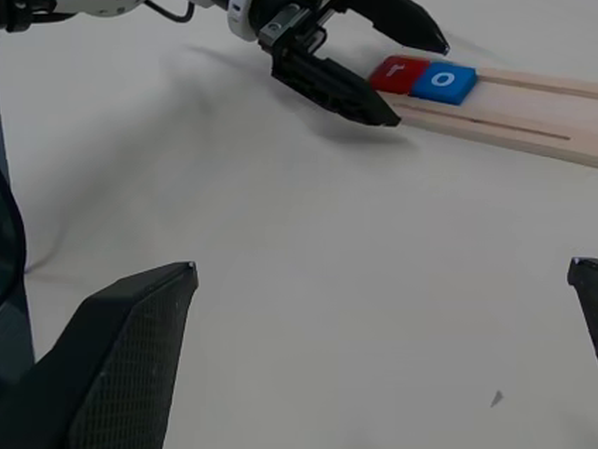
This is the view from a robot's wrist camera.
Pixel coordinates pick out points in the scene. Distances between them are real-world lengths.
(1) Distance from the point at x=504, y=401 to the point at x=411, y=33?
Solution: 0.227 meters.
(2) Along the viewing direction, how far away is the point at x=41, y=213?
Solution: 0.371 meters.
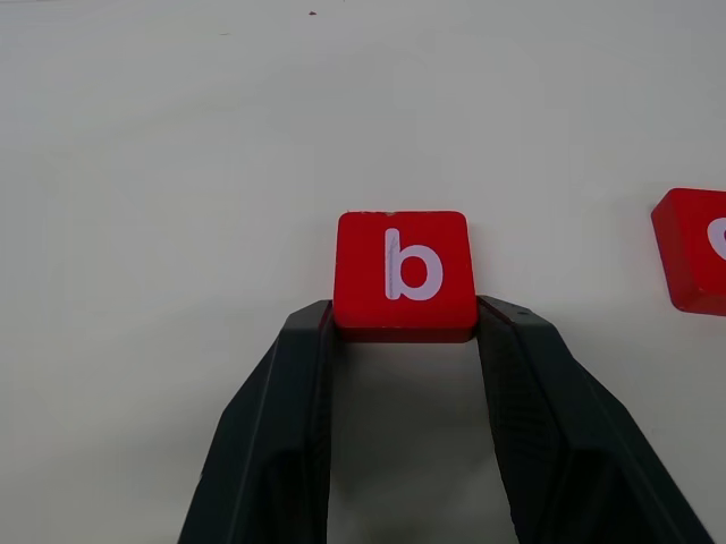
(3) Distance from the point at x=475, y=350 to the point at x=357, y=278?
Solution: 0.036 meters.
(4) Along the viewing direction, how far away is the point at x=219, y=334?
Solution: 0.112 meters.
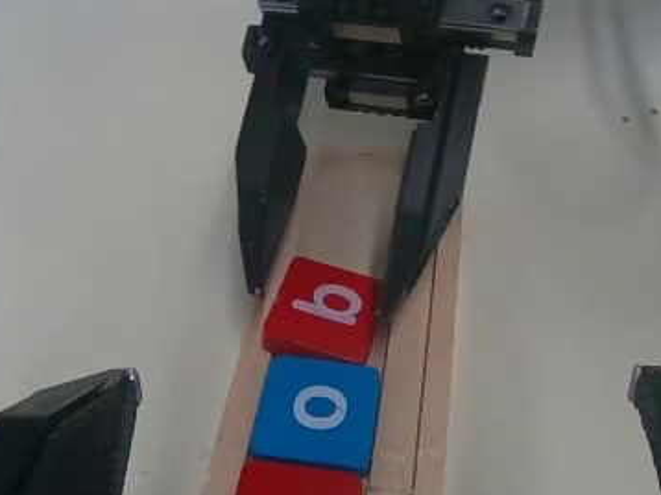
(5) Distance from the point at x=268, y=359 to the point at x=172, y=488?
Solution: 0.047 meters.
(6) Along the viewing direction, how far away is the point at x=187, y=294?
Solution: 0.234 meters.
